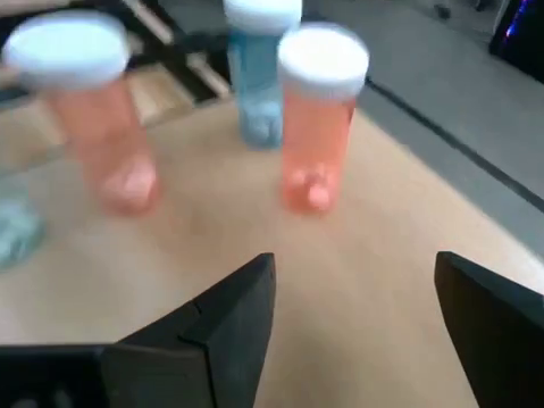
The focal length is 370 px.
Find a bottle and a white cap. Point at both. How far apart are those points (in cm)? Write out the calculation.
Bottle: at (262, 17), depth ≈ 12.1 cm
White cap: at (323, 51), depth ≈ 10.4 cm
Gap across the image ≈ 2.7 cm
Depth gap = 12.1 - 10.4 = 1.7 cm
Straight-line distance = √(gap across the image² + depth gap²) = √(2.7² + 1.7²) = 3.2 cm
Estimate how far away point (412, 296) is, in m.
0.13
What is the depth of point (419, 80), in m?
2.06
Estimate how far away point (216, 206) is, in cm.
14.2
